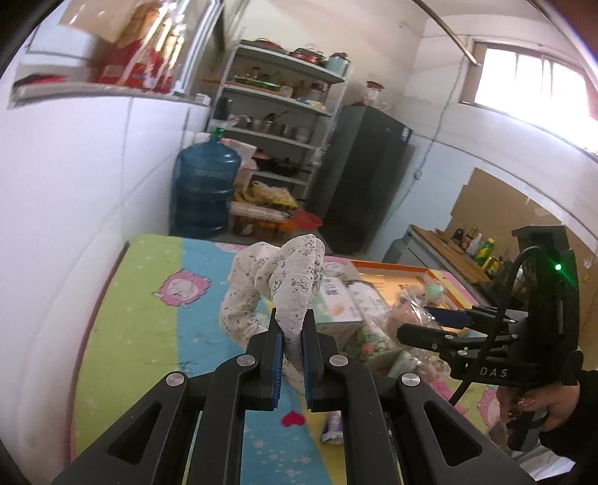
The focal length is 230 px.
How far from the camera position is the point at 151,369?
7.71 inches

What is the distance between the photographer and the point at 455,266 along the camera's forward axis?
1046 mm

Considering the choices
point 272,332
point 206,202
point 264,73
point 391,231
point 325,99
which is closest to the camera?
point 272,332

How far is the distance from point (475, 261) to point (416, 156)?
1.235 meters

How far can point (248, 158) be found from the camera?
4.119ft

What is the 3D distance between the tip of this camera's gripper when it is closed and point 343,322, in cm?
15.1

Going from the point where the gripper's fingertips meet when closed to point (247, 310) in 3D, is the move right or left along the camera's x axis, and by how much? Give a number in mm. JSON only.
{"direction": "left", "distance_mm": 29}

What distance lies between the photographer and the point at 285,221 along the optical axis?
108.1 centimetres

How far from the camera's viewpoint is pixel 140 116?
29.2 cm

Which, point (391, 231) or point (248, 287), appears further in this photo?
point (391, 231)

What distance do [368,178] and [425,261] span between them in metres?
1.066

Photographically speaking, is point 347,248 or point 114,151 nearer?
point 114,151

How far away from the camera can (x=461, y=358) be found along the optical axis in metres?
0.114

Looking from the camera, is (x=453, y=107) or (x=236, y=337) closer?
(x=236, y=337)

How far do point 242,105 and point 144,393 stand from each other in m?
2.261

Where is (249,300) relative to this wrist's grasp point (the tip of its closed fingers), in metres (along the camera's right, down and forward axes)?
(-0.028, -0.007, 0.007)

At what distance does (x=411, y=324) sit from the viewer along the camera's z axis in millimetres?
177

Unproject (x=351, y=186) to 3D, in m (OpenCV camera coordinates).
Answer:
(0.522, -0.638, 2.027)

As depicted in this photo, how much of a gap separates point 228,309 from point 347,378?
90 mm

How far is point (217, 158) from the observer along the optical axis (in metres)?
0.827

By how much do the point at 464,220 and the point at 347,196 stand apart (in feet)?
3.558

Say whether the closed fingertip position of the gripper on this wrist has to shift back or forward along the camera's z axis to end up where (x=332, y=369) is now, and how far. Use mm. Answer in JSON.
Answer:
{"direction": "back", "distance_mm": 57}

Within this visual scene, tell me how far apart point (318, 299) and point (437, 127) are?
7.686 feet

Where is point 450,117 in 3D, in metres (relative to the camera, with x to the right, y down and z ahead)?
(1.467, -1.304, 1.514)

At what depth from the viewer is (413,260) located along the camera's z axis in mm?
1373

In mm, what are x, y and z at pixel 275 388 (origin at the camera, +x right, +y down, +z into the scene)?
(-7, 45, 69)

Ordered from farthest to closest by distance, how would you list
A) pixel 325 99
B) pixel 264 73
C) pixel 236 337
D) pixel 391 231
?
pixel 391 231 > pixel 325 99 > pixel 264 73 > pixel 236 337
